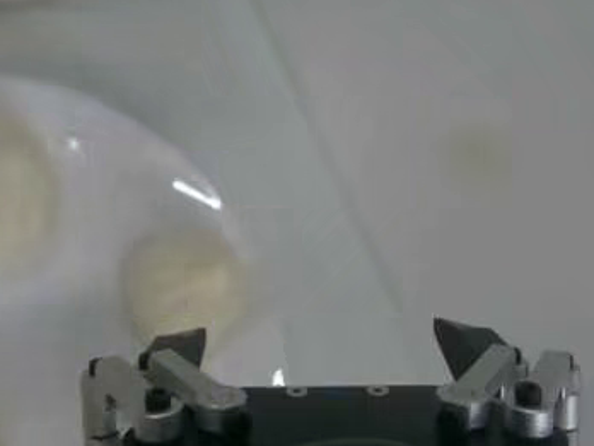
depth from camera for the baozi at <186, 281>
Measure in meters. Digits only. 0.383
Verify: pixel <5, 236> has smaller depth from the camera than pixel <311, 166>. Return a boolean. True
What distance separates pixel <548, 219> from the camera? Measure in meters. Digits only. 0.467
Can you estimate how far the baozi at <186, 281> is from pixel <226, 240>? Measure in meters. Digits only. 0.042
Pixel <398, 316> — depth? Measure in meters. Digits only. 0.564
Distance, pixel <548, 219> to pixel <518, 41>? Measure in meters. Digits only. 0.149
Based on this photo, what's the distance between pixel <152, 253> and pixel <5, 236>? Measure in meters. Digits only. 0.091
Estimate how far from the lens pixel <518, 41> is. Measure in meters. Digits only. 0.455
